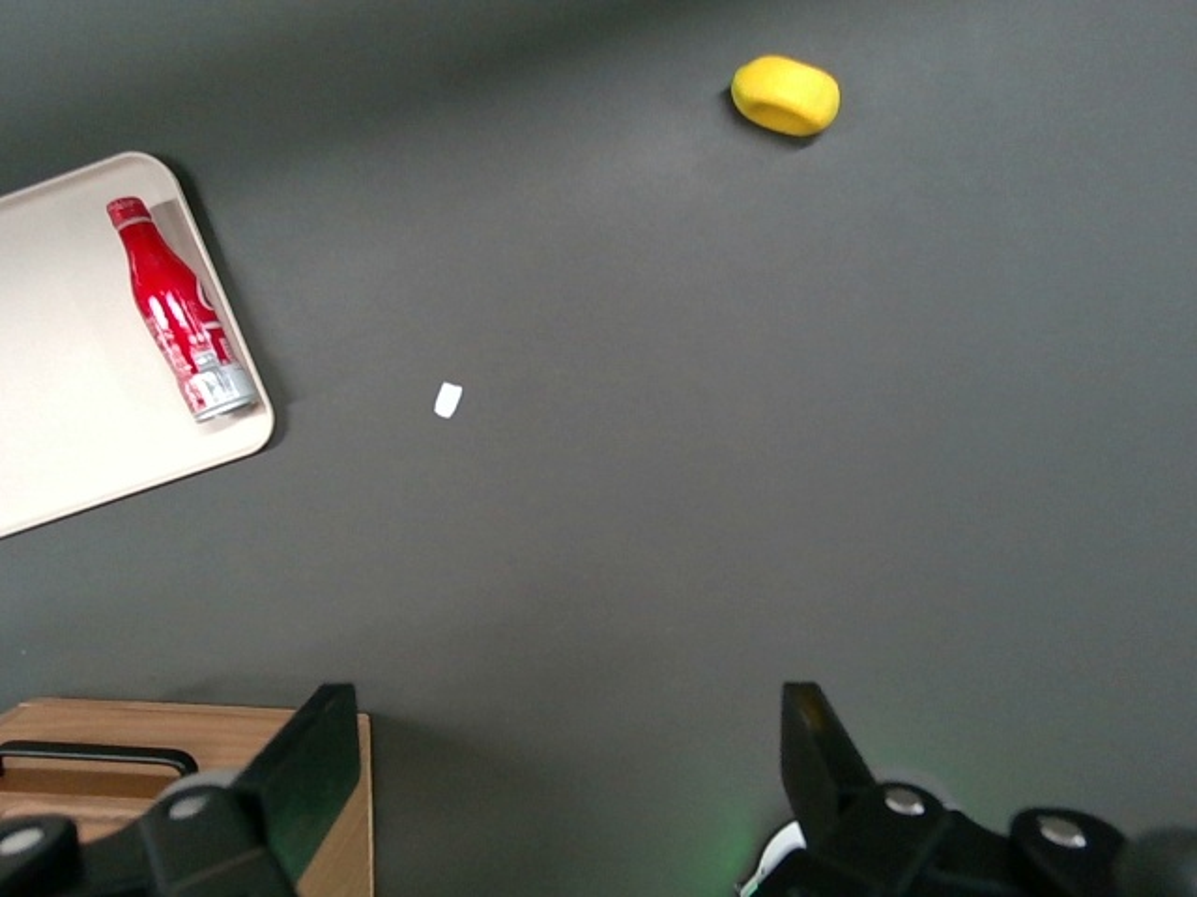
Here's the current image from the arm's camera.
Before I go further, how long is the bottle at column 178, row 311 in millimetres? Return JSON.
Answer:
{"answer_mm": 191}
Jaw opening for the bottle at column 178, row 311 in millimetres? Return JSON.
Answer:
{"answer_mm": 51}
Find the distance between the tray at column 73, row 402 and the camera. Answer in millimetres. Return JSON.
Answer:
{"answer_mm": 642}
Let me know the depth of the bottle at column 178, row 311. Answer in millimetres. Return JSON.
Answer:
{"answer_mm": 586}
